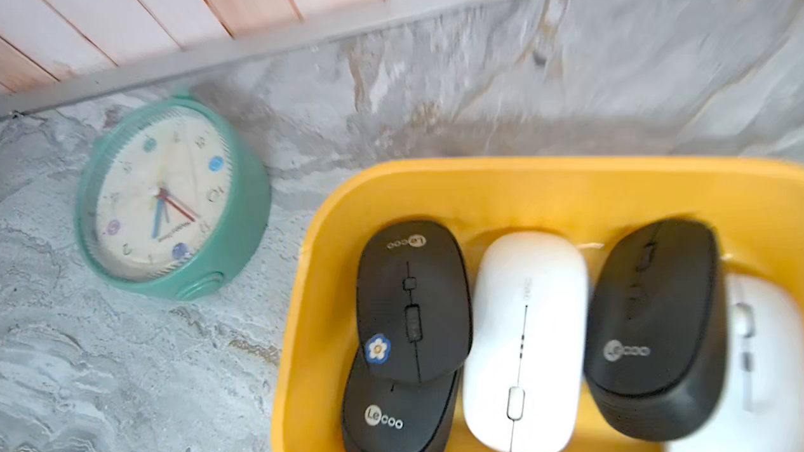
**Question:** Could you tell me whether the green clock at [175, 190] would fit into a gap 25 cm wide? Reply YES or NO.
**Answer:** YES

**Question:** Which one is closer up, the green clock at [175, 190] or the black mouse at [658, 310]?
**Answer:** I'd say the black mouse.

**Question:** How long is the black mouse at [658, 310] at its longest point?
**Answer:** Approximately 9.5 cm.

